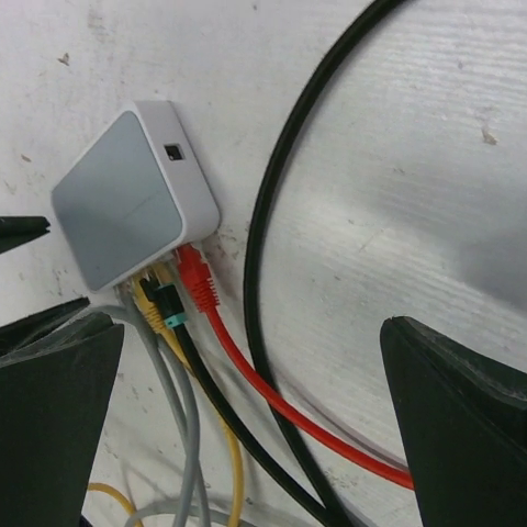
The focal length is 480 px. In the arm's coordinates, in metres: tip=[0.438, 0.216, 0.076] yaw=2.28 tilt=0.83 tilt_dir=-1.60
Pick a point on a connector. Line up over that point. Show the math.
Connector: at (189, 260)
Spot straight below the gripper: (348, 266)
Error right in the image ≈ -0.078 m
Error up in the image ≈ -0.011 m
Image right, in the arm's axes = (cos(yaw), sin(yaw)) = (cos(2.28), sin(2.28)) = (-0.651, 0.759)
Image up, in the arm's axes = (-sin(yaw), cos(yaw)) = (-0.759, -0.651)
Move = error right · image right + error up · image up = -0.078 · (-0.651, 0.759) + (-0.011) · (-0.759, -0.651) = (0.059, -0.052) m
Target = tip + move = (0.438, 0.216) + (0.059, -0.052) = (0.497, 0.164) m
Distance to move = √(0.059² + (-0.052)²) = 0.079 m
Already lined up (within 0.02 m)? 0.079 ≥ 0.02, so no
